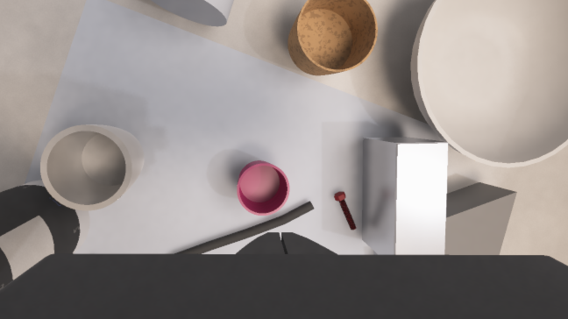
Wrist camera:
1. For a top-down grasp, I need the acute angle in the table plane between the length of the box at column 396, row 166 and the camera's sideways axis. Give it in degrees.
90
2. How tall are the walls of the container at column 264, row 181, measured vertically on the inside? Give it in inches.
0.8
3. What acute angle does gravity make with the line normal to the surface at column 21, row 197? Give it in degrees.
90
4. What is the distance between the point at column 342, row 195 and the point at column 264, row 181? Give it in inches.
2.4
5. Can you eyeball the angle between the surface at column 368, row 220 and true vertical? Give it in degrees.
0
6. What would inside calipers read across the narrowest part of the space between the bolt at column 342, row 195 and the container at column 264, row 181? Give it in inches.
1.7
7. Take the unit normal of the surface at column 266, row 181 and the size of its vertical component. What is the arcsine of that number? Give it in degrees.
90
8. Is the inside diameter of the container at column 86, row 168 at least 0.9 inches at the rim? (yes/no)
yes
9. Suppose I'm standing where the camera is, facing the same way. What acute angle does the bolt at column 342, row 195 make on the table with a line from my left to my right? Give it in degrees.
67
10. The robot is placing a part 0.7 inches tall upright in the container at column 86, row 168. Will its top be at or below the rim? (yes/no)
yes
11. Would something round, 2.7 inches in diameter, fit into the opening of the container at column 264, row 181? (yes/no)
no
